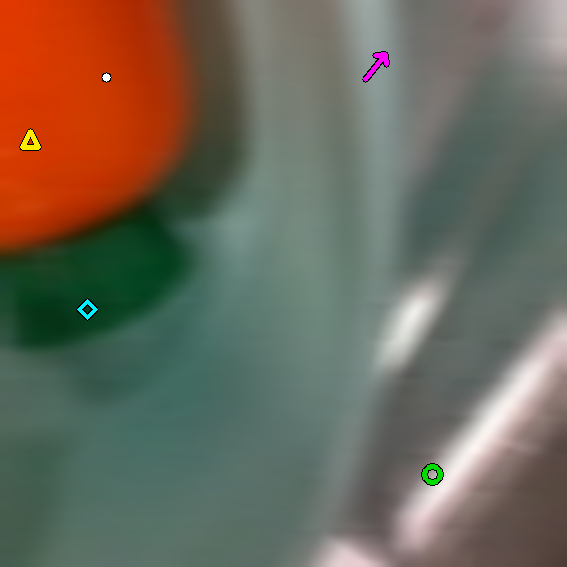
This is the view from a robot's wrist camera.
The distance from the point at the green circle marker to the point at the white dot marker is 6.1 cm.
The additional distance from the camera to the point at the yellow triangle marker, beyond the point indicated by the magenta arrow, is 2.1 cm.
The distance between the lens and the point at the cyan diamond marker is 6.4 cm.
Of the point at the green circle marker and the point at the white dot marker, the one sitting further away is the point at the green circle marker.
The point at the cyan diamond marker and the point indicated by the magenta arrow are 4.2 cm apart.
